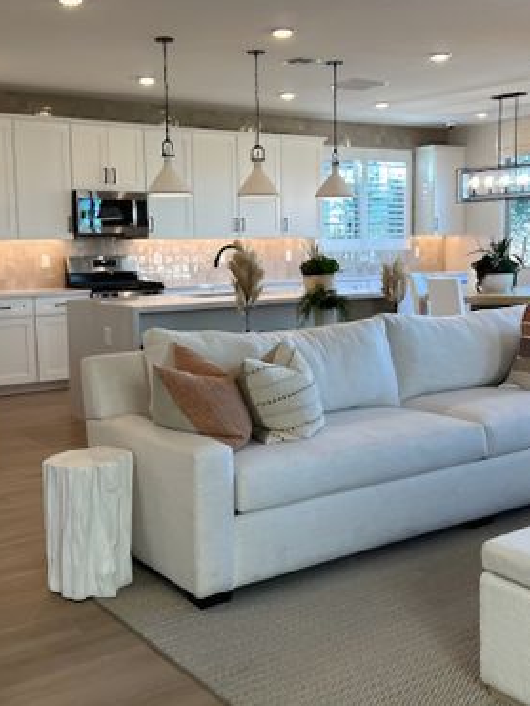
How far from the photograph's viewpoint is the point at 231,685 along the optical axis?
259cm

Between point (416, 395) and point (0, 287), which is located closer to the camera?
point (416, 395)

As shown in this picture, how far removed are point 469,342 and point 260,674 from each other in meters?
2.56

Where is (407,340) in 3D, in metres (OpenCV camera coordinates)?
(0.75, -0.07, 4.49)

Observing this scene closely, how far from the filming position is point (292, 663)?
2735 mm

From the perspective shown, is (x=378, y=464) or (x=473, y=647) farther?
(x=378, y=464)

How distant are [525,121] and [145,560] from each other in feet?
26.8

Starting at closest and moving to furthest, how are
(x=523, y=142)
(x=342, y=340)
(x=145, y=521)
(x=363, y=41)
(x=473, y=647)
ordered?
1. (x=473, y=647)
2. (x=145, y=521)
3. (x=342, y=340)
4. (x=363, y=41)
5. (x=523, y=142)

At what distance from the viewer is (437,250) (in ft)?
36.7

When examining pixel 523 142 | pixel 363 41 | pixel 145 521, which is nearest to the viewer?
pixel 145 521

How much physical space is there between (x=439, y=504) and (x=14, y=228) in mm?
5408

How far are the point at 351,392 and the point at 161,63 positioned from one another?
12.9 ft

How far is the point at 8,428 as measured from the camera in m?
6.35

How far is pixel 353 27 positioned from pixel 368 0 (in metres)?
0.60

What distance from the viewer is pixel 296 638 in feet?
9.54

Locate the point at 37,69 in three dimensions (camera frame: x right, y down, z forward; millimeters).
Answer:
(-1905, -2367, 6991)

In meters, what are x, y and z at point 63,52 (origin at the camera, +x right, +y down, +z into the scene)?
(-1.53, -2.28, 6.35)

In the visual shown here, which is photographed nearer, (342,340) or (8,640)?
(8,640)

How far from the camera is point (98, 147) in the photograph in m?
8.16

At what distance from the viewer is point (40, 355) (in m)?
7.83

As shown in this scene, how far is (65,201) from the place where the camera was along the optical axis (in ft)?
26.4

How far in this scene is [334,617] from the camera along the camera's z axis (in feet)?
10.1

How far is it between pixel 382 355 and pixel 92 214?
184 inches
